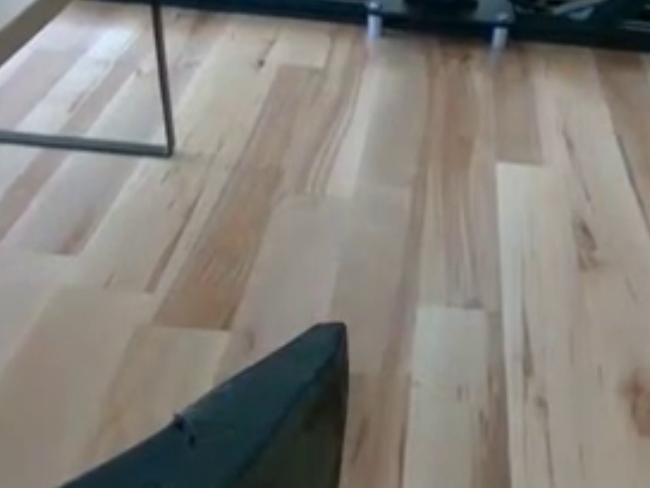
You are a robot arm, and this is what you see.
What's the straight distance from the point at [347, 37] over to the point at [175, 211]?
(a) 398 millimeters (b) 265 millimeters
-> b
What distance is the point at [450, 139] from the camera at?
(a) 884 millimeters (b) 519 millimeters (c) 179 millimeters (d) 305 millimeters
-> b
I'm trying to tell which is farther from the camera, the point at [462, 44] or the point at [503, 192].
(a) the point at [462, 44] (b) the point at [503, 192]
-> a
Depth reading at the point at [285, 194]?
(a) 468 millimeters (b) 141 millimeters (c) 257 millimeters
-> a
